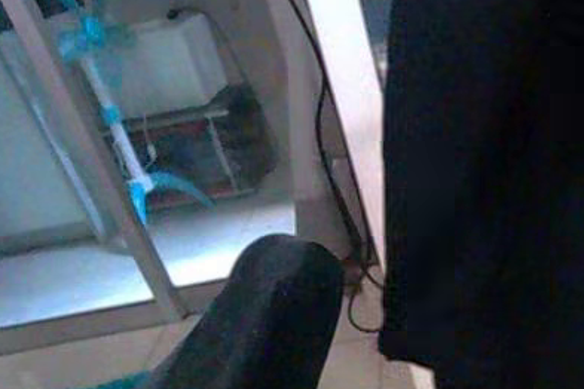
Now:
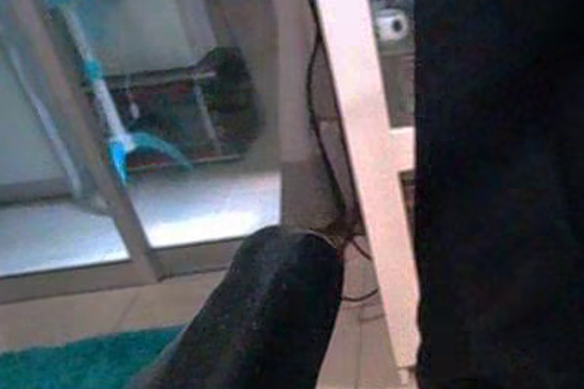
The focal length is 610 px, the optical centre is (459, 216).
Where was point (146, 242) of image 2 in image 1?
[168, 281]
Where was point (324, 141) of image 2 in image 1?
[335, 177]
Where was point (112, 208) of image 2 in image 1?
[134, 249]
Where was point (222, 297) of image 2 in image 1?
on the gripper
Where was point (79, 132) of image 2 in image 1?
[100, 179]
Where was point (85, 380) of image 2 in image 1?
out of view
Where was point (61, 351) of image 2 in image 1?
out of view
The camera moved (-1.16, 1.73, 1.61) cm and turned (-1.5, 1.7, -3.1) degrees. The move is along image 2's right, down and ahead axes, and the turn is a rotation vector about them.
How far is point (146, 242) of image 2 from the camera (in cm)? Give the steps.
Match in image 1: (168, 281)
Lens distortion: small
Corrected for the turn = (168, 281) rotated by (1.5, -1.7, 3.1) degrees = (143, 249)
Shift in y = 249 - 242 = 7 px, too small to triangulate
Estimated depth ≈ 124.2 cm
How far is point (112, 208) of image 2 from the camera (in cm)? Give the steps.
Match in image 1: (134, 249)
Lens distortion: small
Corrected for the turn = (134, 249) rotated by (1.5, -1.7, 3.1) degrees = (110, 215)
Shift in y = 215 - 208 = 7 px, too small to triangulate
Estimated depth ≈ 119.0 cm
